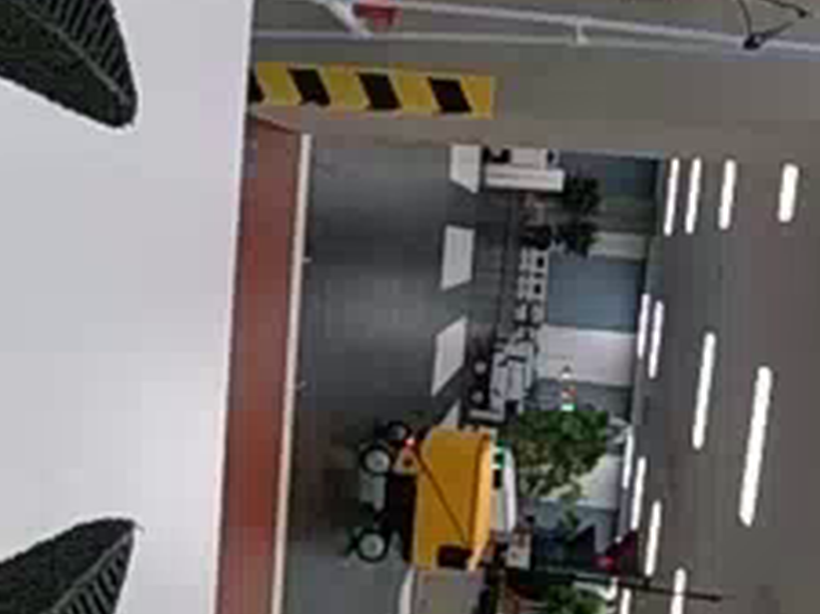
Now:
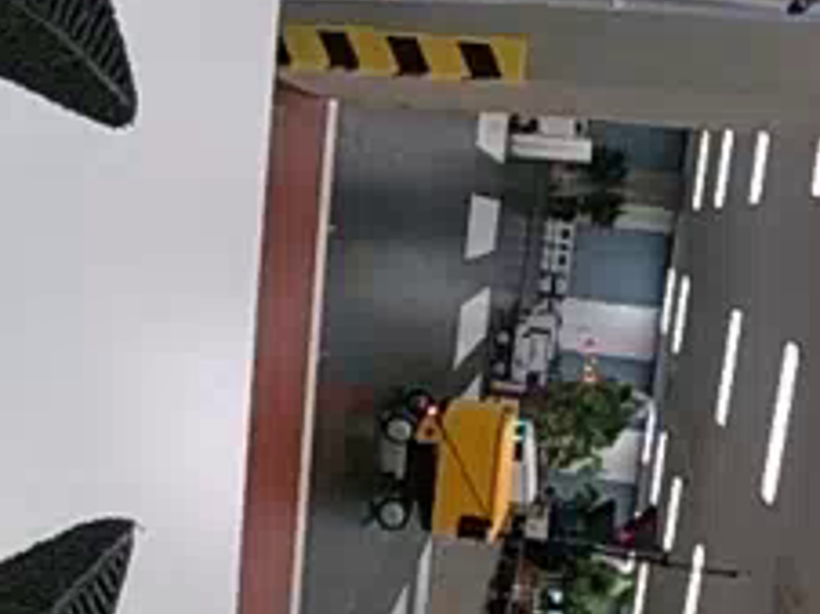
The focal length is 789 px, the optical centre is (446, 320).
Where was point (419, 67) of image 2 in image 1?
[390, 102]
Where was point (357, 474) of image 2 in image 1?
[335, 506]
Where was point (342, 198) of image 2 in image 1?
[317, 229]
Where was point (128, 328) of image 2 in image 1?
[101, 371]
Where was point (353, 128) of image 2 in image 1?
[326, 161]
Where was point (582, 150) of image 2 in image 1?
[554, 180]
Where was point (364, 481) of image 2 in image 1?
[343, 513]
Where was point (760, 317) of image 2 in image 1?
[732, 342]
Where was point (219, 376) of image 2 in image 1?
[190, 414]
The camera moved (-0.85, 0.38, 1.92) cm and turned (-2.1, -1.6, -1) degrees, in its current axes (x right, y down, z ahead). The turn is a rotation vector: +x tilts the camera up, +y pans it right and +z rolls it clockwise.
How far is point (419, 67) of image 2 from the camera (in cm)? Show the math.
Same point in image 1: (390, 102)
Lens distortion: small
Corrected for the turn = (390, 102) rotated by (2.1, 1.6, 1) degrees = (416, 70)
Parallax in x = 416 - 419 = -3 px, too small to triangulate
Estimated depth ≈ 203.7 cm
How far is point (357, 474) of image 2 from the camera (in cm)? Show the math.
Same point in image 1: (335, 506)
Lens distortion: small
Corrected for the turn = (335, 506) rotated by (2.1, 1.6, 1) degrees = (355, 473)
Parallax in x = 355 - 357 = -2 px, too small to triangulate
Estimated depth ≈ 420.8 cm
